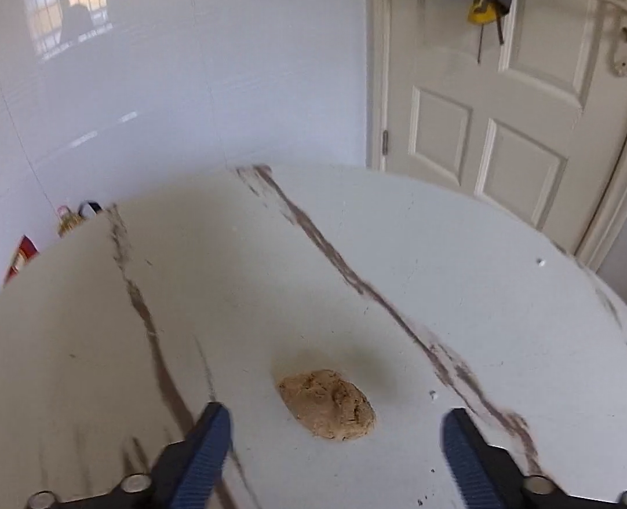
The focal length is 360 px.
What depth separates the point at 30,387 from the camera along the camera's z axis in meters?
0.186

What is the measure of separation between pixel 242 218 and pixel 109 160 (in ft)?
2.915

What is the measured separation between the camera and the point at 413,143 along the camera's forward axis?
1.214 metres

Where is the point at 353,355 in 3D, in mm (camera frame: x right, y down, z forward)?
(21, 53, 188)

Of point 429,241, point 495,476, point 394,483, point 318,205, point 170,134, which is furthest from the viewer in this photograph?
point 170,134

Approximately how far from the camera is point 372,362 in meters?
0.183

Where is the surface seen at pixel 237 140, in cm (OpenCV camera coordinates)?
(-24.6, -37.6, 115.7)

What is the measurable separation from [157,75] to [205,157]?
321 millimetres

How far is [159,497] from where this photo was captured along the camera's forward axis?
0.063 meters

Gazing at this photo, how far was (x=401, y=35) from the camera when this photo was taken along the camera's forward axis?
101.7cm

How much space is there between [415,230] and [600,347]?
0.145 metres

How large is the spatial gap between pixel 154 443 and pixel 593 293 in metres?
0.286

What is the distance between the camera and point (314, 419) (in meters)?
0.154

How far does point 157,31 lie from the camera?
815 millimetres

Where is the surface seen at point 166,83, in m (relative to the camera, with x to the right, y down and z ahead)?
(-0.420, -0.500, 0.923)

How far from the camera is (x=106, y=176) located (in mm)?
965

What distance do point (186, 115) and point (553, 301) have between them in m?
1.069

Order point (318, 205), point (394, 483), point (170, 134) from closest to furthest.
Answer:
point (394, 483), point (318, 205), point (170, 134)

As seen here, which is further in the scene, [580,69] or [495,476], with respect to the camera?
[580,69]

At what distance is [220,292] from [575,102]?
0.847 m

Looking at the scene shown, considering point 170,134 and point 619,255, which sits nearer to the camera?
point 619,255

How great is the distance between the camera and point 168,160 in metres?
1.059

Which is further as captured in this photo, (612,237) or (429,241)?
(612,237)
